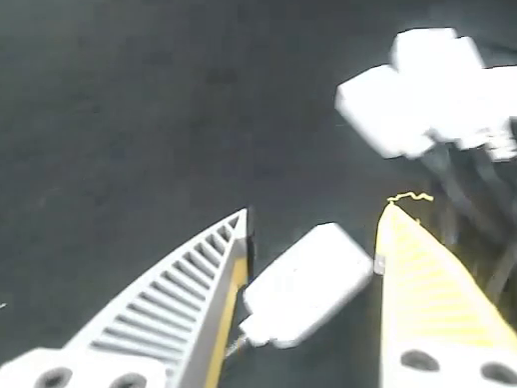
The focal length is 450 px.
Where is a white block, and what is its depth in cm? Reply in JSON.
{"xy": [299, 287], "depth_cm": 19.3}
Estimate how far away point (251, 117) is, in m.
0.265
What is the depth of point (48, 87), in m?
0.276
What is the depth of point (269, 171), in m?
0.245
